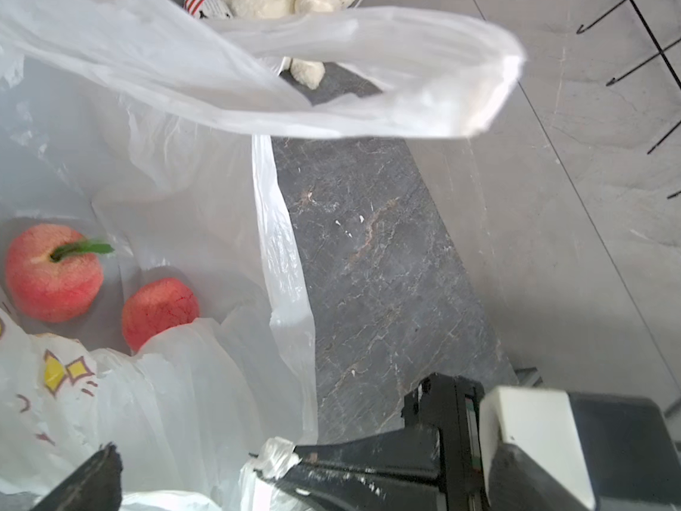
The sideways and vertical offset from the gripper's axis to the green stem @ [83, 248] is 0.166 m left and 0.047 m down.
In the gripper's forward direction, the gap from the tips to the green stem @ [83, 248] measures 0.205 m.
